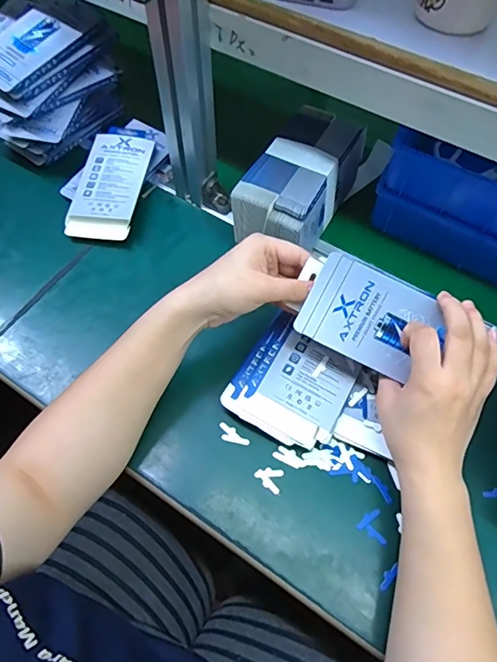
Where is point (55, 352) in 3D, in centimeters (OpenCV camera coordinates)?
(-20.2, 2.3, 48.6)

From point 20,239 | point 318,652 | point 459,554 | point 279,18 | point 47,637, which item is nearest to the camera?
point 47,637

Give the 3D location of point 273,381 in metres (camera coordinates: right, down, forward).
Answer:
(0.024, 0.048, 0.443)

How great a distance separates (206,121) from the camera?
1.648ft

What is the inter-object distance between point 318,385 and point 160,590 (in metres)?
0.29

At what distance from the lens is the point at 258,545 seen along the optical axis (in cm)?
40.1

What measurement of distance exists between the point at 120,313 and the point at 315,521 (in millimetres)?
293

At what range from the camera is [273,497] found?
420mm

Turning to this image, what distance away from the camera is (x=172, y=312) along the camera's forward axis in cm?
40.0

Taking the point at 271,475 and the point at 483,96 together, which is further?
the point at 271,475

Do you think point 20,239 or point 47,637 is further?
point 20,239

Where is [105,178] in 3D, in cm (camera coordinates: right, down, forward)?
(-17.5, -18.7, 56.5)

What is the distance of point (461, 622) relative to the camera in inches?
12.60

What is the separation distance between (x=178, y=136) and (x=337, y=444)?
0.37 meters

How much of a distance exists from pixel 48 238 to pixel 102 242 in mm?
65

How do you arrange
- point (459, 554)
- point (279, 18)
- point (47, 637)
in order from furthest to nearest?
point (279, 18) > point (459, 554) > point (47, 637)

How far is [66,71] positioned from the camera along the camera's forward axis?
21.83 inches

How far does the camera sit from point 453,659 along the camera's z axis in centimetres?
31.1

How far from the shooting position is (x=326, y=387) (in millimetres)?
442

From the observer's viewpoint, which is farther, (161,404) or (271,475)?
(161,404)

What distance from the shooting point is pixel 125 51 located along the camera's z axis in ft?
2.00

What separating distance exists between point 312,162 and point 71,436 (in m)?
0.36

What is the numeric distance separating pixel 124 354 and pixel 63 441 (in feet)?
0.29
